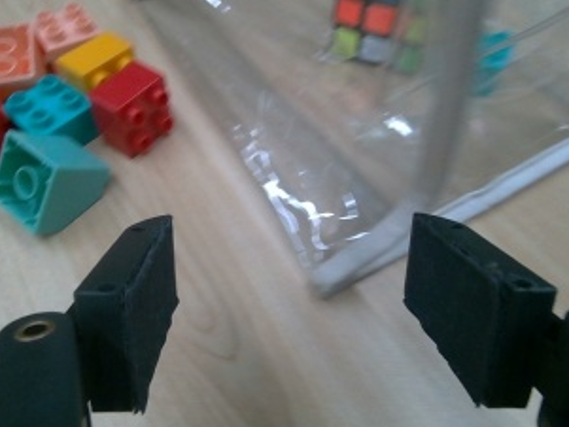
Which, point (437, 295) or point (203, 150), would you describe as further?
point (203, 150)

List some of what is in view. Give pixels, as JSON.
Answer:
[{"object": "clear bag", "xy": [301, 176]}]

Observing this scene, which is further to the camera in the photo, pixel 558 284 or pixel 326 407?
pixel 558 284

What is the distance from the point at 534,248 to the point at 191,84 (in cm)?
19.2

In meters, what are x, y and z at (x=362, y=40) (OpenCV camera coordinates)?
(0.045, -0.101, 0.244)

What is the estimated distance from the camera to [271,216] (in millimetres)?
189

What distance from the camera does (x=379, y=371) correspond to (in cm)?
15.5

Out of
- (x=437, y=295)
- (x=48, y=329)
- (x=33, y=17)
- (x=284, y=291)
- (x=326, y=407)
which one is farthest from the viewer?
(x=33, y=17)

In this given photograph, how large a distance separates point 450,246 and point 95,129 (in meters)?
0.177

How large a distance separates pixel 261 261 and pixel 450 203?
0.094 metres

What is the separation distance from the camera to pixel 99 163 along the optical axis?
17.6 cm

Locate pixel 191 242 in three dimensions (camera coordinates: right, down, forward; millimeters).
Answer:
(-40, 13, 177)

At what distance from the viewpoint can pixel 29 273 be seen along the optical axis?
161 mm

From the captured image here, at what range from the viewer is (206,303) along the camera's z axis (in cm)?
16.2

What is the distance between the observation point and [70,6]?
22.3cm

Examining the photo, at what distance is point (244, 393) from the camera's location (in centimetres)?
14.5

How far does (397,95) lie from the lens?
0.797 feet

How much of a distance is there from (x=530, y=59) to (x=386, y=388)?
236mm
